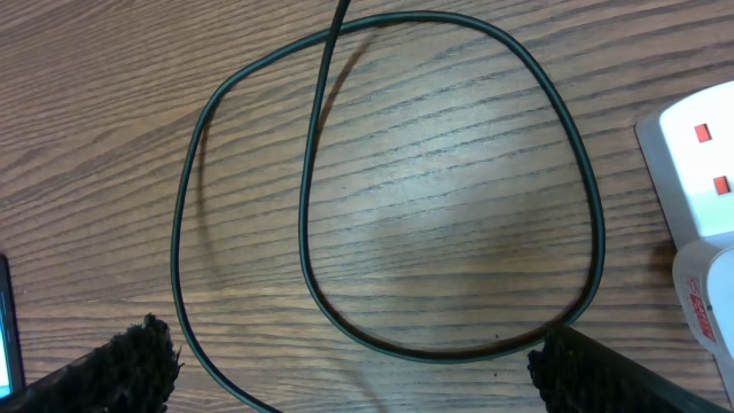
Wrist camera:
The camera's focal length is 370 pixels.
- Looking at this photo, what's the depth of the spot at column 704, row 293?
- approx. 13.1cm
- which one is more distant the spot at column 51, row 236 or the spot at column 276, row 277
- the spot at column 51, row 236
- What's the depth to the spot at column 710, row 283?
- approx. 12.9cm
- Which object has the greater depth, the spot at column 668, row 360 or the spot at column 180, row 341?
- the spot at column 180, row 341
